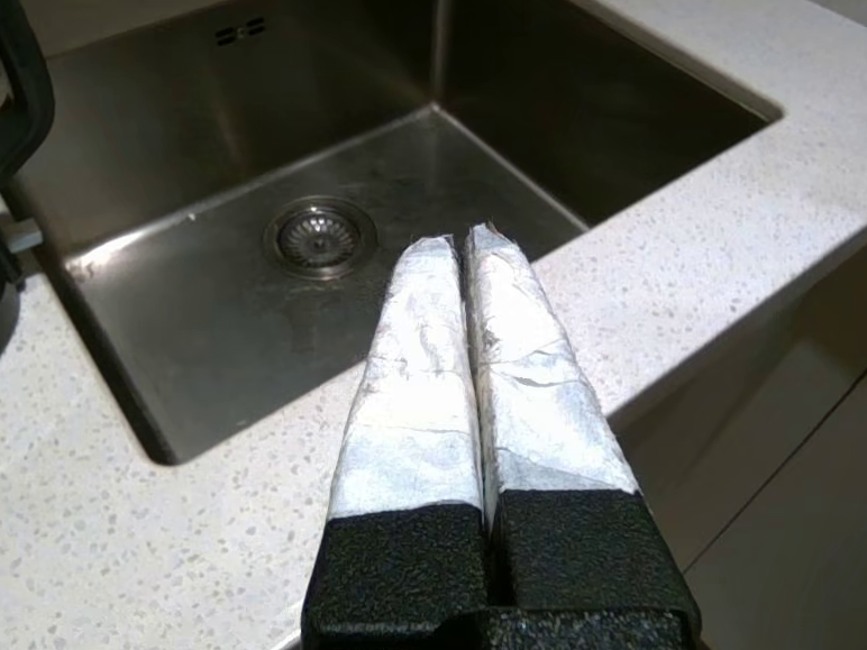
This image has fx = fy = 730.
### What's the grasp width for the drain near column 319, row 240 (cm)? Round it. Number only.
11

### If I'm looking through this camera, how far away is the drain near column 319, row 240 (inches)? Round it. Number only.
29

